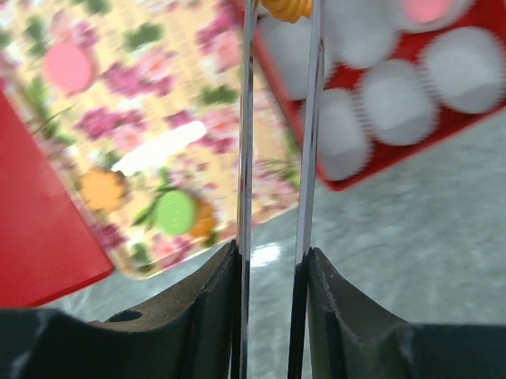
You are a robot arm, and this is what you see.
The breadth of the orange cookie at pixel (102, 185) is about 4.3 centimetres.
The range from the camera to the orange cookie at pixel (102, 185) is 34.1 centimetres.
